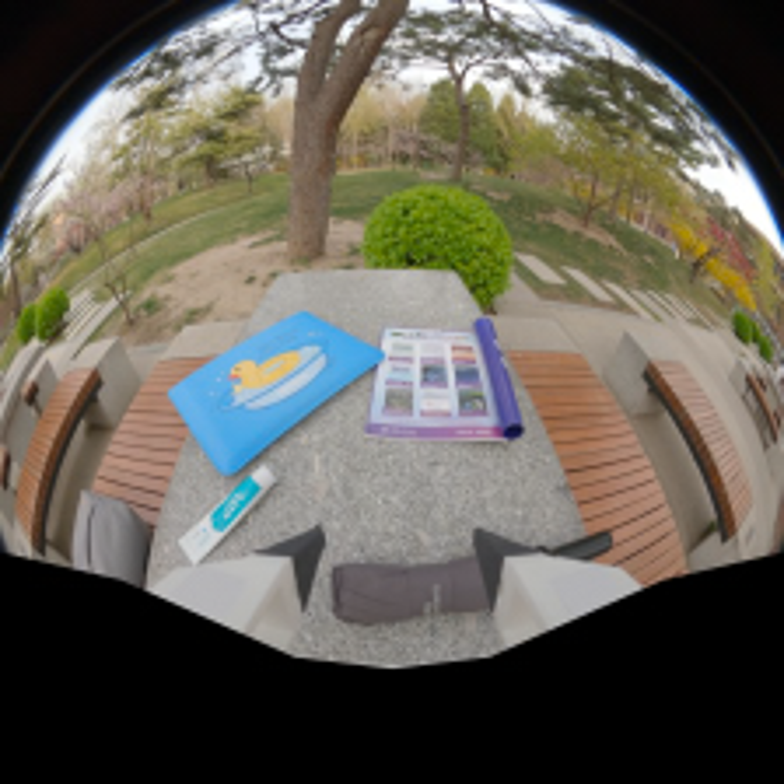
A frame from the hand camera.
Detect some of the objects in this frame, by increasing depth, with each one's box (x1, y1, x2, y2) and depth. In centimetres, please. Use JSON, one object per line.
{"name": "dark gray folded umbrella", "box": [332, 556, 490, 626], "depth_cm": 23.4}
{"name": "toothpaste tube", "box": [178, 466, 276, 564], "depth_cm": 34.6}
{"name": "purple cylindrical tube", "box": [476, 318, 525, 441], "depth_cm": 41.9}
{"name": "purple magazine", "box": [364, 318, 525, 441], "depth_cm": 50.9}
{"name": "wooden bench", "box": [91, 357, 210, 525], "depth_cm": 72.4}
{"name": "wooden bench", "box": [508, 350, 686, 584], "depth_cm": 72.6}
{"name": "round green bush", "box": [364, 186, 514, 308], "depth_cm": 155.4}

